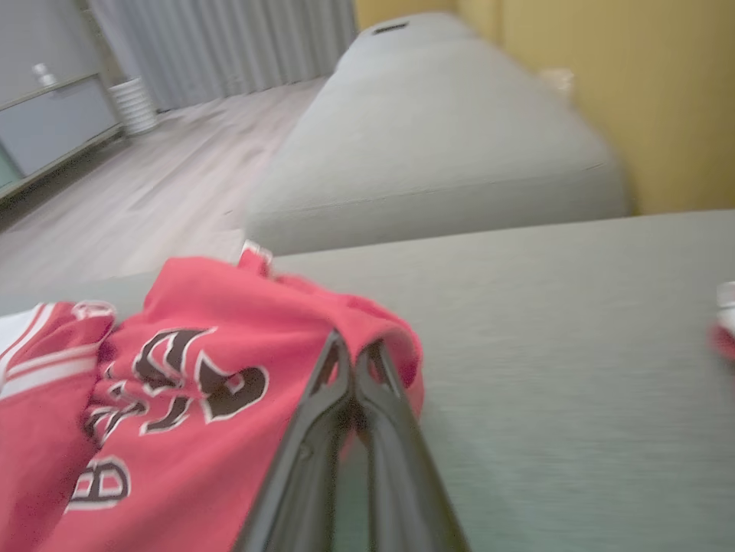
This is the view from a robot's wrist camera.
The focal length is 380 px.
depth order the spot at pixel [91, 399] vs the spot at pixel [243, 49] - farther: spot at pixel [243, 49]
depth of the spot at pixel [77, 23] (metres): 2.75
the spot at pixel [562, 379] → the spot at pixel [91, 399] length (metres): 0.26
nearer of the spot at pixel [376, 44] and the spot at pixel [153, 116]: spot at pixel [376, 44]
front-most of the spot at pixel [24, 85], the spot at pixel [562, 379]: spot at pixel [562, 379]
